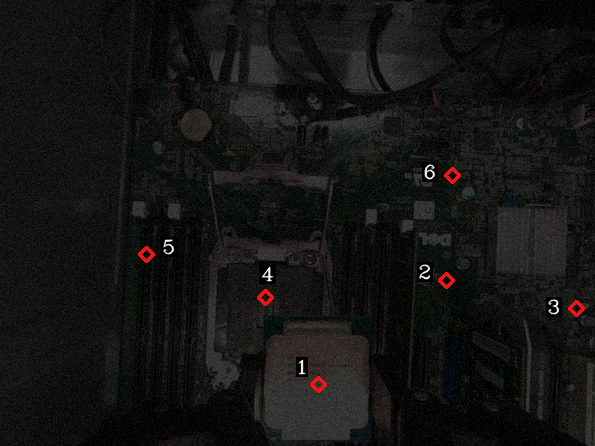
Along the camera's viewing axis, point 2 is 23.3 centimetres out.
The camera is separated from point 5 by 22.7 centimetres.
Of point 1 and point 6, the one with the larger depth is point 6.
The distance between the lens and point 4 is 22.9 centimetres.
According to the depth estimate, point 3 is 23.5 centimetres from the camera.
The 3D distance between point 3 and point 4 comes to 20.1 centimetres.
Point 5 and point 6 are 20.0 centimetres apart.
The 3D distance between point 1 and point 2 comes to 12.7 centimetres.
